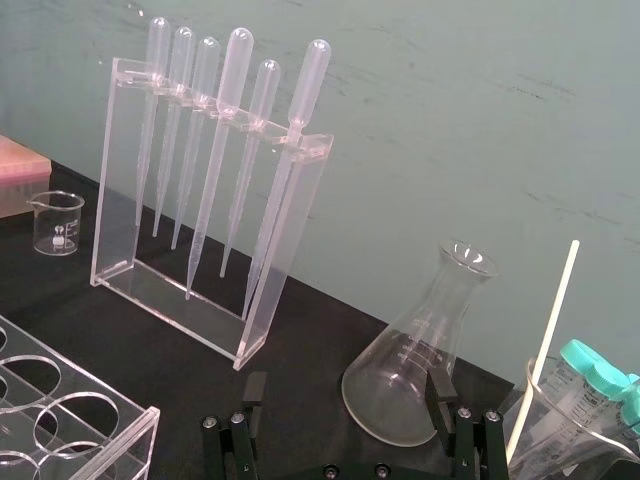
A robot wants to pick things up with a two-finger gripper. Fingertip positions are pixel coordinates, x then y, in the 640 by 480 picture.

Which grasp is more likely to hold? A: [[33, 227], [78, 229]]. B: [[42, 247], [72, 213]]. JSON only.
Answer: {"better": "B", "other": "too_narrow"}

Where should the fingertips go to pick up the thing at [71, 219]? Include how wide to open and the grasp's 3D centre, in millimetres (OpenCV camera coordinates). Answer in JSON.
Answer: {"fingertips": [[13, 227], [95, 229]], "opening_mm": 64, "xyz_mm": [-250, -17, 366]}

